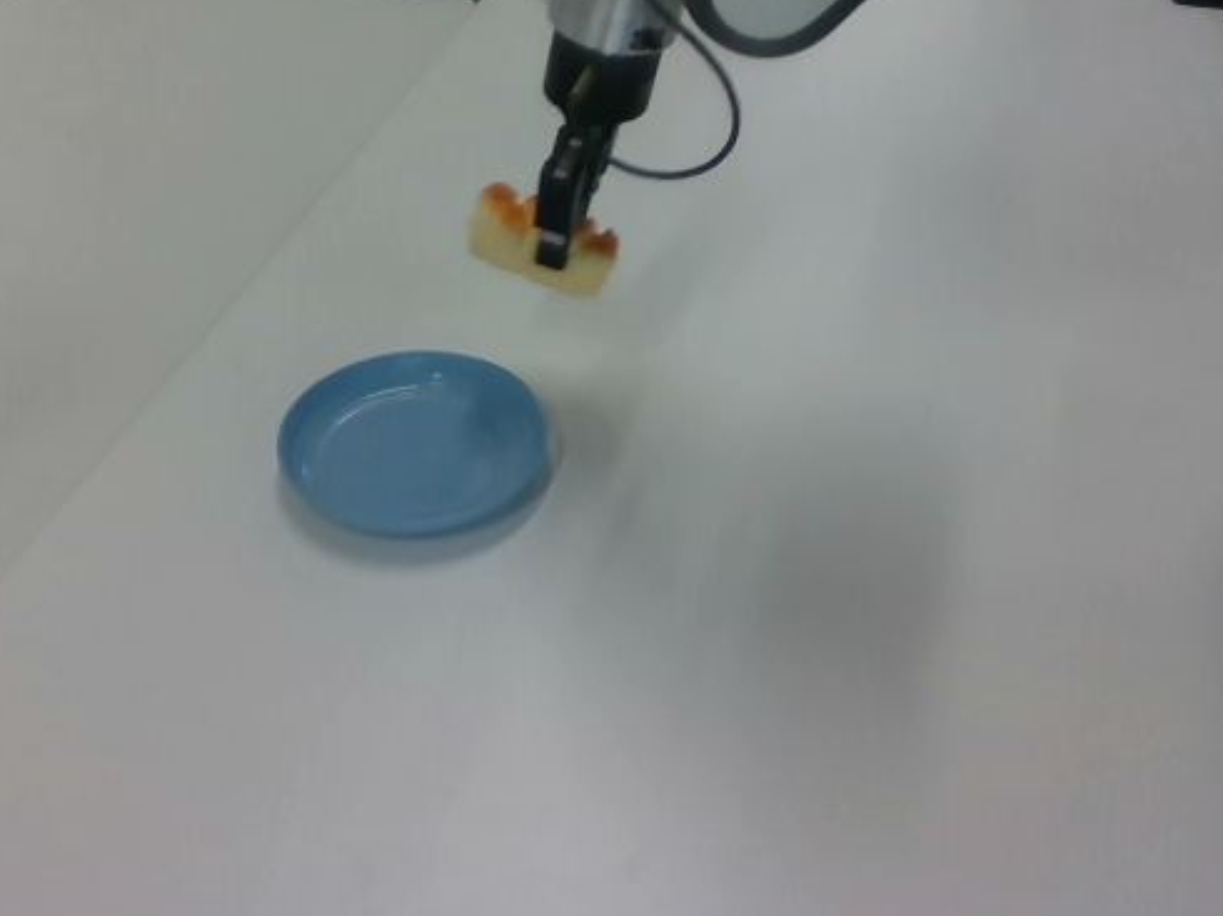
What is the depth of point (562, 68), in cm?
100.2
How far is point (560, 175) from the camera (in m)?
1.007
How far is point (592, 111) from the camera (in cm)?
100.7
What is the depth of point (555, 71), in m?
1.010
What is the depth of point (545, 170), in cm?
101.1
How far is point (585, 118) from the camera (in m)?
1.011
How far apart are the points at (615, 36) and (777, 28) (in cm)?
14.2
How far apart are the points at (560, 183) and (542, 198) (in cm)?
2.2
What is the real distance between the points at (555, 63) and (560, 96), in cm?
2.2
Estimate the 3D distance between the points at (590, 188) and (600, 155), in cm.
2.4
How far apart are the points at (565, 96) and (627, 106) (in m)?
0.042
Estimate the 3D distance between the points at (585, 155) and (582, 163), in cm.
0.9
